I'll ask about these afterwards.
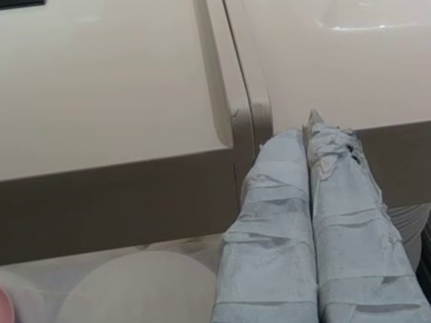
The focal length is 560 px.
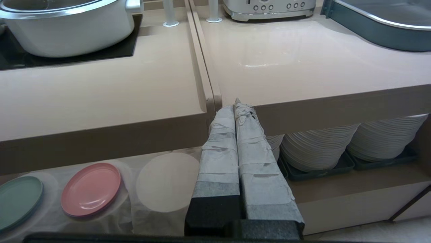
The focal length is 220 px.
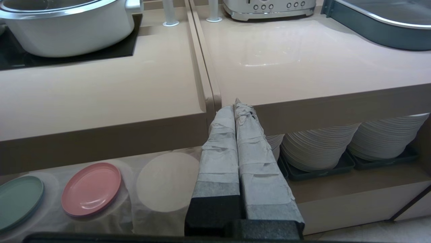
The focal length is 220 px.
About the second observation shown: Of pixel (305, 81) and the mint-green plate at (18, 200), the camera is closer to pixel (305, 81).
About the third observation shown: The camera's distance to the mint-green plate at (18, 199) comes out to 69.1 cm.
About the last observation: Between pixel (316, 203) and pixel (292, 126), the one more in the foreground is pixel (292, 126).
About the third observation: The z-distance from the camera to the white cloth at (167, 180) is 74.5 cm.
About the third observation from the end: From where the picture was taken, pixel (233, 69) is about 42.2 cm away.
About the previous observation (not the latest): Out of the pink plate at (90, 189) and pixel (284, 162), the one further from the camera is pixel (284, 162).
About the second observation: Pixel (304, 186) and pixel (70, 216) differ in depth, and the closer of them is pixel (70, 216).
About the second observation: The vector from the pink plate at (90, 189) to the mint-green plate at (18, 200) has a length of 22.4 cm.
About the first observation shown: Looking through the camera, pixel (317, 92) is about 42.6 cm away.
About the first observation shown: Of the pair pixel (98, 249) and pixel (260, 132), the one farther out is pixel (98, 249).
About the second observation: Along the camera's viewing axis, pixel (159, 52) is 56.5 cm out.
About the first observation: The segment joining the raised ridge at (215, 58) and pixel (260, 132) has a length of 10.1 cm.
